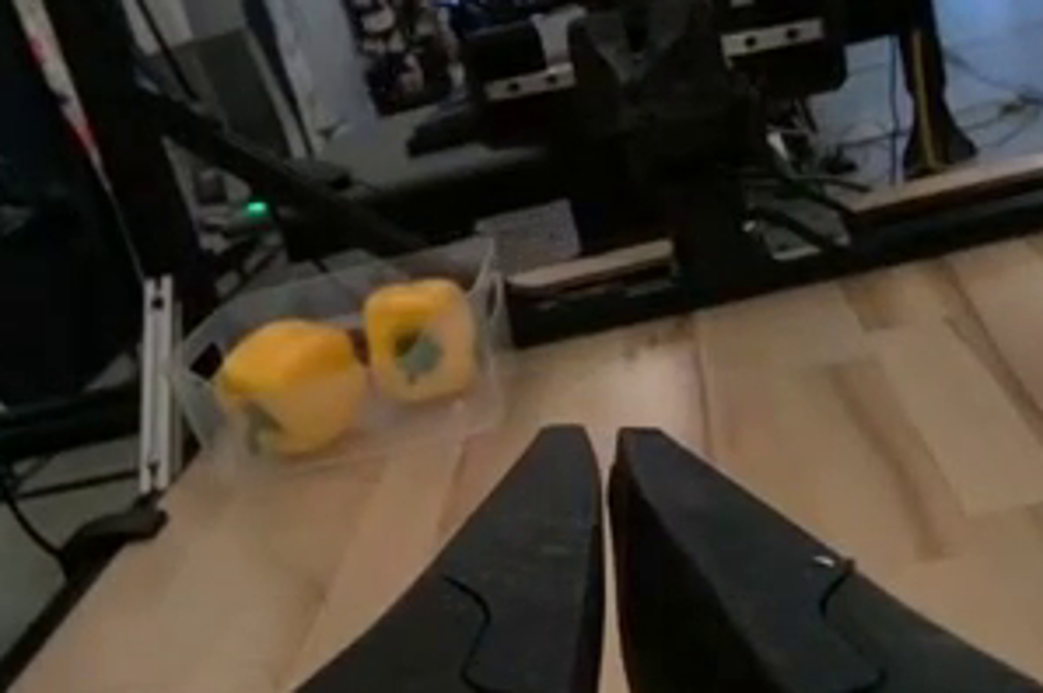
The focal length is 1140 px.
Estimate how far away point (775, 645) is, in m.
0.065
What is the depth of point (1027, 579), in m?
0.397
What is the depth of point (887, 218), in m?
0.771
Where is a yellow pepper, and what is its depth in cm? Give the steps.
Position in the image: (418, 323)
Edges: (420, 281), (420, 400)
Apparent size = 400 − 281 = 119 px
Physical size ≈ 7.1 cm
Distance from the camera = focal length × physical size / apparent size = 1140 × 7.1 / 119 = 68.0 cm
